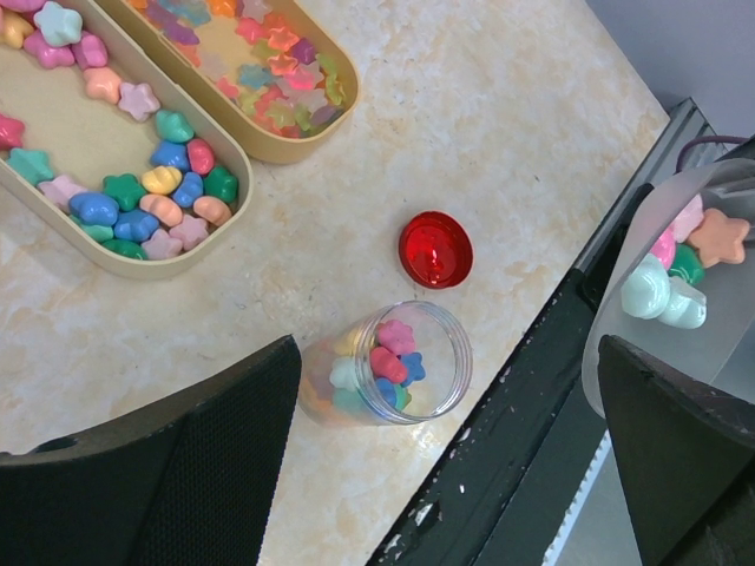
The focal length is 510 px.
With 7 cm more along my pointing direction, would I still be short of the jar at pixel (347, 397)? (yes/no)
no
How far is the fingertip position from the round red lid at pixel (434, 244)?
27.8 cm
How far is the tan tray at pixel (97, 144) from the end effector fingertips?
28.6 cm
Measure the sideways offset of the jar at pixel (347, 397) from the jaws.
left 5.5 cm
